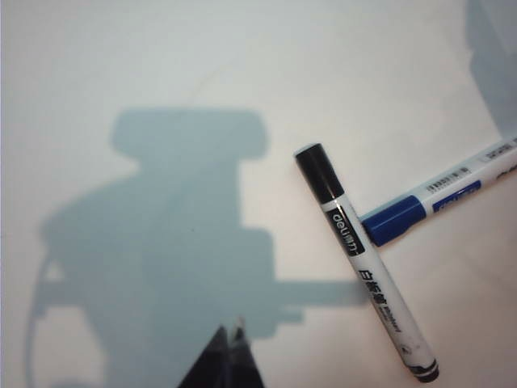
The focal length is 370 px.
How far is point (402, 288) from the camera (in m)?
0.212
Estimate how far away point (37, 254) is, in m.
0.215
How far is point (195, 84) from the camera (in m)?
0.211
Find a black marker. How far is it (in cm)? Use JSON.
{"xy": [359, 267], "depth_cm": 19.8}
